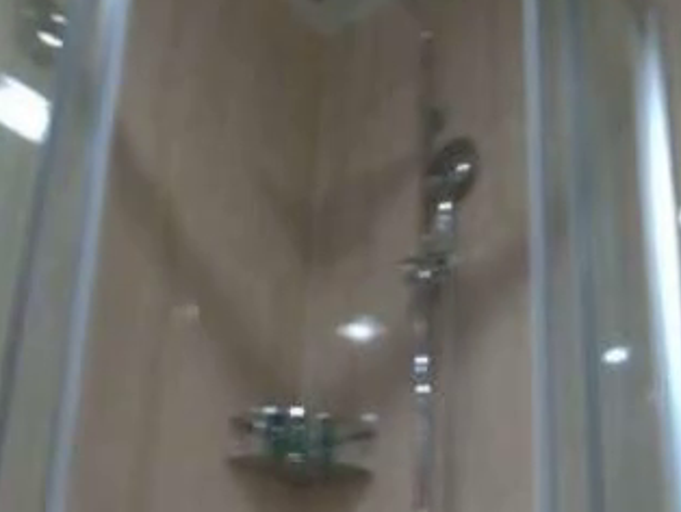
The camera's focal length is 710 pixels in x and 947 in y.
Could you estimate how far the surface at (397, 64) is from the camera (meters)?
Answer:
1.694
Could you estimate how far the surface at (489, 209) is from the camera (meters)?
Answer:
1.406
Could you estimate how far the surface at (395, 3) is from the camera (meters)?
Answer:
1.754
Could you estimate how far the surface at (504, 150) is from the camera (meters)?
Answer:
1.422
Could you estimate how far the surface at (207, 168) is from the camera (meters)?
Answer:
1.503
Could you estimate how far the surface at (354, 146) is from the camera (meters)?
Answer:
1.707
